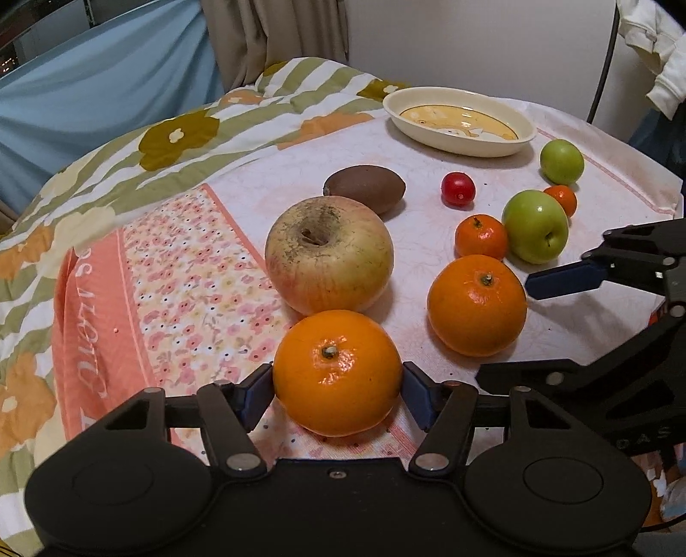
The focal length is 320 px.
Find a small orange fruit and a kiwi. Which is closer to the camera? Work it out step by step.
Small orange fruit: pixel (337, 364), depth: about 12.9 cm
Kiwi: pixel (375, 186), depth: about 23.6 cm
Depths: 12.9 < 23.6
Closer to the camera: small orange fruit
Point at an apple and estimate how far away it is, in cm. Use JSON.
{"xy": [534, 219], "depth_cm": 18.4}
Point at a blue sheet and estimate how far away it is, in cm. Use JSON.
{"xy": [146, 66], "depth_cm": 89.9}
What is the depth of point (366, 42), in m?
1.11
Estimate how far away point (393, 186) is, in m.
0.24
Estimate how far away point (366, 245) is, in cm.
16.2
